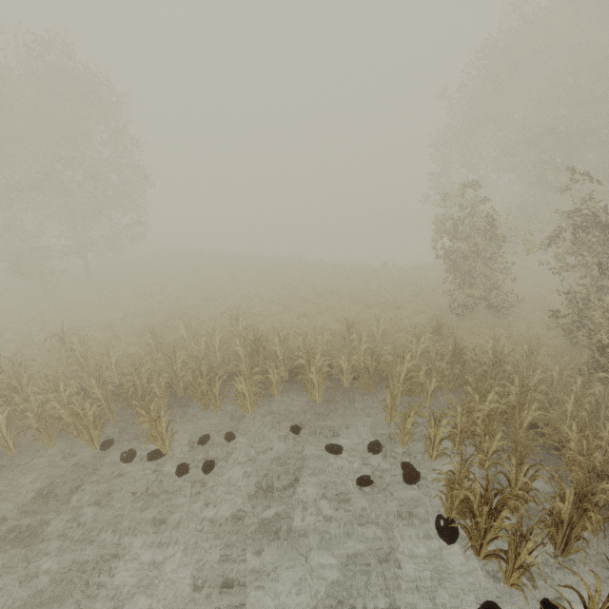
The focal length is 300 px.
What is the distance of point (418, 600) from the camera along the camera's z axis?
5.00 meters

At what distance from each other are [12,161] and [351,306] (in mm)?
21602

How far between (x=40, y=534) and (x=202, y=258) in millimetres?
24587

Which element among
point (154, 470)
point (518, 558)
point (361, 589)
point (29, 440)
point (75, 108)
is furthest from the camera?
point (75, 108)

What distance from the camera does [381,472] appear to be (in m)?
7.17

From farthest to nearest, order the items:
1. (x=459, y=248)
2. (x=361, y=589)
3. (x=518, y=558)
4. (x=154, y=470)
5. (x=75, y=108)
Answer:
(x=75, y=108)
(x=459, y=248)
(x=154, y=470)
(x=361, y=589)
(x=518, y=558)

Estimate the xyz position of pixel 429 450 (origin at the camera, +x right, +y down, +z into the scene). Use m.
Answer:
(2.94, 3.43, 7.16)

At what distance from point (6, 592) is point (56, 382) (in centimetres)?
439

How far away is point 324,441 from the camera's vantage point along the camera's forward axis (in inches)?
318

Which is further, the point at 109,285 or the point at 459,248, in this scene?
the point at 109,285

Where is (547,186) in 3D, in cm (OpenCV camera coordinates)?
(1253, -611, 1570)

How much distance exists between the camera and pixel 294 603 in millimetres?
5039

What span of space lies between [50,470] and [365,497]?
7.69 metres

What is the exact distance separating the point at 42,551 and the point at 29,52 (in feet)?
70.8

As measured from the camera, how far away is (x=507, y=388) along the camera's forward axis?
722 cm

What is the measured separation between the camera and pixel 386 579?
529 centimetres

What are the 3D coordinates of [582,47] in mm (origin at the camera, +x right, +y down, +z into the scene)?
(16068, -14859, 17578)

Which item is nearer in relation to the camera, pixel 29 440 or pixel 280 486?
pixel 280 486

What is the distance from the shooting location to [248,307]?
1571cm

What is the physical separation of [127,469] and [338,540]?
529cm

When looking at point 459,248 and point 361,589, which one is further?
point 459,248
